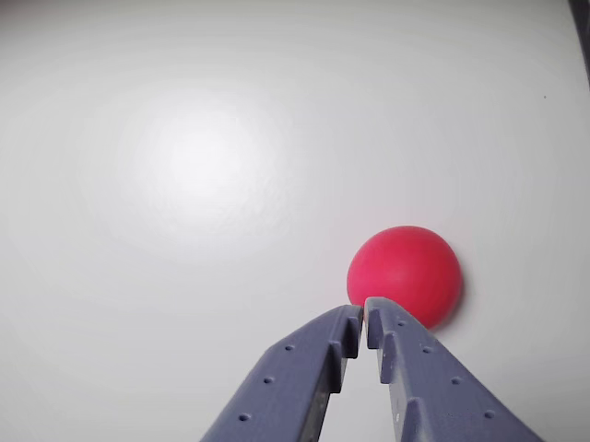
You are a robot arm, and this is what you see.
Q: How far is the spot at pixel (x=76, y=188) from where the picture was taken, in centimeters?
A: about 30.1 centimeters
Q: what is distance between the spot at pixel (x=76, y=188) and the spot at pixel (x=64, y=420)
Give it in centimeters.
A: about 16.7 centimeters
Q: What distance is the spot at pixel (x=64, y=420) from the camera at, in centimeters?
A: about 28.4 centimeters
Q: distance from camera to the spot at pixel (x=112, y=227), in centimeters?
A: about 29.9 centimeters
Q: How much distance separates the camera from the spot at pixel (x=156, y=174), in centimeters?
A: about 30.3 centimeters
